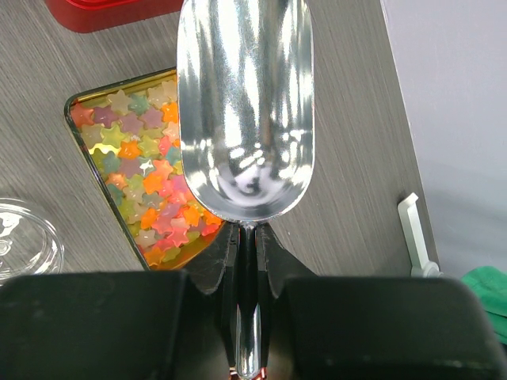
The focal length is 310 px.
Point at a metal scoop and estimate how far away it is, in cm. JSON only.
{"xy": [245, 65], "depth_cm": 11.2}
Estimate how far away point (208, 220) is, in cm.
34.0
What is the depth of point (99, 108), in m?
0.279
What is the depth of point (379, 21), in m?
0.497
